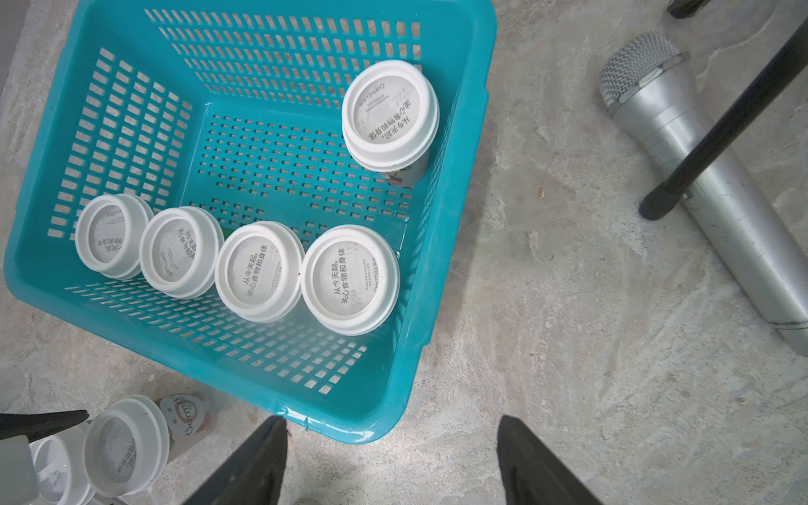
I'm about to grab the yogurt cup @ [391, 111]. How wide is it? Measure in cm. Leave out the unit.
7
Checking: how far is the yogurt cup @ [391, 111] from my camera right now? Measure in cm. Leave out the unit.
21
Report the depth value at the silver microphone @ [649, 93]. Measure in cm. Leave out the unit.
20
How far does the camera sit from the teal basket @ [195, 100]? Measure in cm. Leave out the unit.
33
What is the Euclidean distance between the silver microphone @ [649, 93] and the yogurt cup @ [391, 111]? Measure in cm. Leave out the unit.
18
